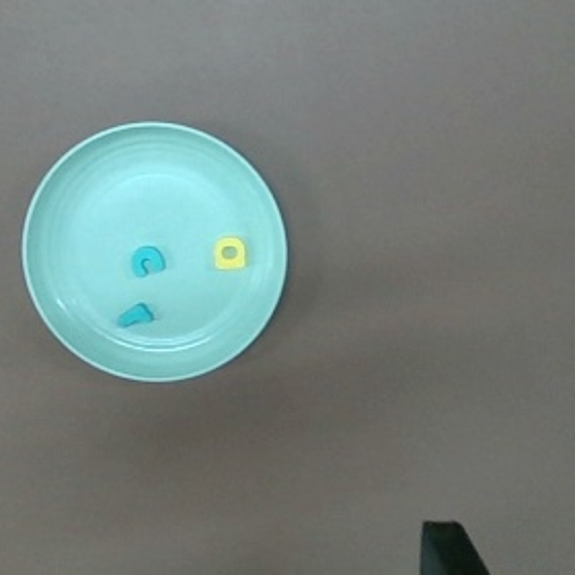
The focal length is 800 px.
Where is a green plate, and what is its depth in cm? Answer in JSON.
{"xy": [152, 235], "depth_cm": 61.3}
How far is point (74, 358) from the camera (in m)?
0.635
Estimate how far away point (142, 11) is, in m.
0.591
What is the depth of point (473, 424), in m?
0.642
